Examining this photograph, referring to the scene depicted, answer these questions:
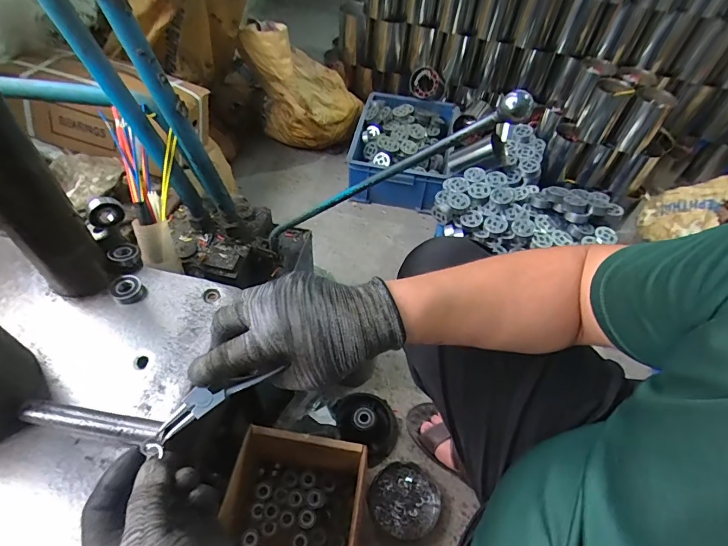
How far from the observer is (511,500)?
36.5cm

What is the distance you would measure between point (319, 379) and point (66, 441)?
0.261 metres

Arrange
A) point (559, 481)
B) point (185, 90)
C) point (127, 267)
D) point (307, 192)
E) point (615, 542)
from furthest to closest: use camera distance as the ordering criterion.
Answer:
point (307, 192)
point (185, 90)
point (127, 267)
point (559, 481)
point (615, 542)

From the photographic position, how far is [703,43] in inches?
50.82

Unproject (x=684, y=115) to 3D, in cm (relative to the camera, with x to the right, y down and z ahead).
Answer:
(106.4, -52.1, 138.3)

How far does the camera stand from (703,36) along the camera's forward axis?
1.280 meters

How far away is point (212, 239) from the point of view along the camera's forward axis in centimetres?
66.4

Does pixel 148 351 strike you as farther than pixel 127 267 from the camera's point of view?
No

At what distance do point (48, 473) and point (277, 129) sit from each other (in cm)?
124.4

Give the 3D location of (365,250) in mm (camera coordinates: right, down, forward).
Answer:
(5, -64, 1179)

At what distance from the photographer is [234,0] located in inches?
39.89

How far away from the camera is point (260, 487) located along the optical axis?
0.742m

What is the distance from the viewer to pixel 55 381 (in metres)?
0.429

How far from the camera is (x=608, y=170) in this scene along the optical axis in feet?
3.977

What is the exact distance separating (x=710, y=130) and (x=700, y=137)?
3.0 cm

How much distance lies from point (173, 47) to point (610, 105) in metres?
1.169

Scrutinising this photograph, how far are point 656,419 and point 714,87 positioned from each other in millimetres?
1576

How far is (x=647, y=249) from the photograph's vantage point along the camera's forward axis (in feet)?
1.168

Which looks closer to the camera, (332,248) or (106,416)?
(106,416)

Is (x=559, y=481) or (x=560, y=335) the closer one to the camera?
(x=559, y=481)

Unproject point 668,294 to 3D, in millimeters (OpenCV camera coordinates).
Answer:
(214, 15, 293)

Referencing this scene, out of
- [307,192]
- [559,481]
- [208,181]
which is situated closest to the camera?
[559,481]

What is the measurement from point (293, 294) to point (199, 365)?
0.090 m
